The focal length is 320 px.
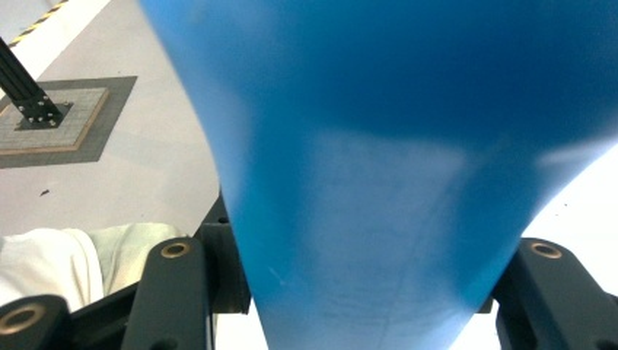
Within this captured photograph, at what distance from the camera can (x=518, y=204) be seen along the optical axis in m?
0.049

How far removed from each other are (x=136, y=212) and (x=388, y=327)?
3.761ft

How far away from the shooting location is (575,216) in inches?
10.44

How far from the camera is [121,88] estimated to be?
5.067ft

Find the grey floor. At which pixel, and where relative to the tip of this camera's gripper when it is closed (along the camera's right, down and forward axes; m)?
(94,162), offset (-0.830, -0.052, 1.093)

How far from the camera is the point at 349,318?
70 millimetres

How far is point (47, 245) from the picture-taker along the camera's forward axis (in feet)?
1.088

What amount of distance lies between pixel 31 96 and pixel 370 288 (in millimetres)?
1611

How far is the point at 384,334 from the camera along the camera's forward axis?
0.074 metres

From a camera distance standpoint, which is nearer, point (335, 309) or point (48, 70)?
point (335, 309)

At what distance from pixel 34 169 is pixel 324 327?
4.972 ft

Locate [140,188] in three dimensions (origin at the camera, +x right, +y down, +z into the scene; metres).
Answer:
(-0.596, 0.051, 1.121)

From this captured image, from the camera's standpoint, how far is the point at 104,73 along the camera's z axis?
5.367ft

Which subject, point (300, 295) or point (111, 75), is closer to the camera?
point (300, 295)

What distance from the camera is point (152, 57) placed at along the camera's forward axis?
175.7 cm

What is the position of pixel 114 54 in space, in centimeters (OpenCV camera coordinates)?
(-109.4, -67.6, 177.3)

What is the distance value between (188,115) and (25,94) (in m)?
0.586

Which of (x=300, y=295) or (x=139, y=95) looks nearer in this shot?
(x=300, y=295)
